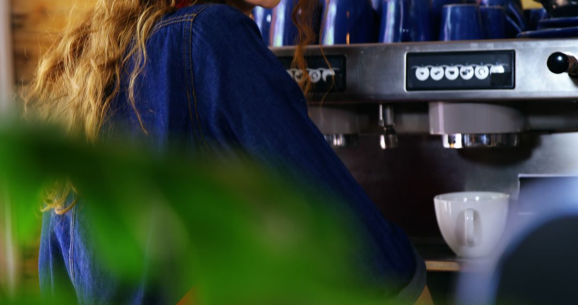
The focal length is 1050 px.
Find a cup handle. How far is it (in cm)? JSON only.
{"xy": [469, 227], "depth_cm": 143.1}
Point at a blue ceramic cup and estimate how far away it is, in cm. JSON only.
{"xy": [461, 22], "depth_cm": 142.2}
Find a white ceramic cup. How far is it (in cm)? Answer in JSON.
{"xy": [472, 221], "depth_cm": 143.4}
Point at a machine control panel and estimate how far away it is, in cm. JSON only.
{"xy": [460, 71], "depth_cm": 137.6}
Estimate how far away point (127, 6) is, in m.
1.068
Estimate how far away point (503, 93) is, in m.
1.368
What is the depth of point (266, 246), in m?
0.566
